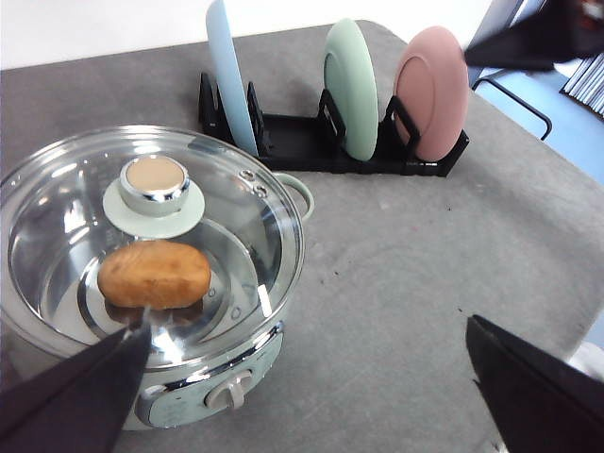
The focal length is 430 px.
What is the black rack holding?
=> Blue, green and pink plates
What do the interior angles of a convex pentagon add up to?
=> They add up to 540 degrees.
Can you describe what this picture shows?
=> A metallic pot with a brown, potato-like item sits on a grey surface near a black rack of pastel plates, with dark gripper parts at the edges.
What's the depth to the point at pixel (153, 182)? In metres, please.
=> From where the picture was taken, the point at pixel (153, 182) is about 0.302 m away.
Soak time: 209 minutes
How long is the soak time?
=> 209 minutes
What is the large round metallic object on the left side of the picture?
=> A pot
Going by depth from the camera, is point (384, 140) the nearer one relative to point (526, 267)?
=> No.
